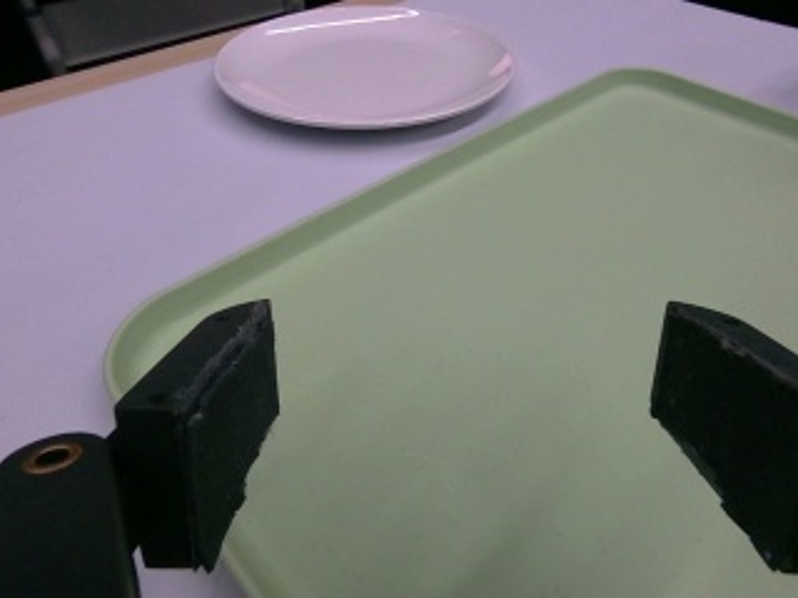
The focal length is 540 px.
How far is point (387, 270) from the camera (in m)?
0.242
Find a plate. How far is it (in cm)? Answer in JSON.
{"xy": [365, 66], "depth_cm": 39.1}
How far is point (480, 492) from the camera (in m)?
0.172
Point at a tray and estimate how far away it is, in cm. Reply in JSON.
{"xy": [589, 310], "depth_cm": 22.8}
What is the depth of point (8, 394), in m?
0.198
